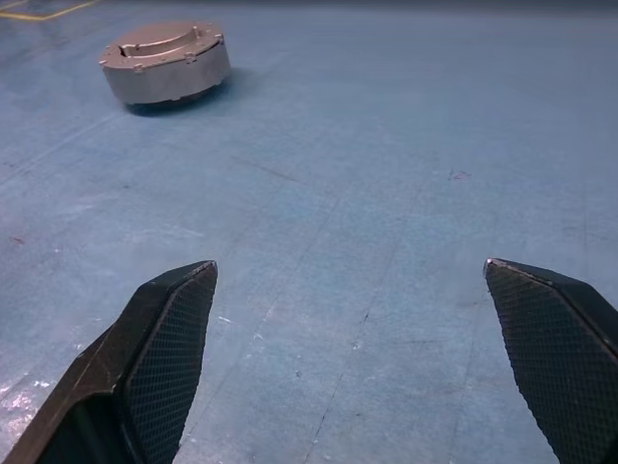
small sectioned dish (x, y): Not visible
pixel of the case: [168, 63]
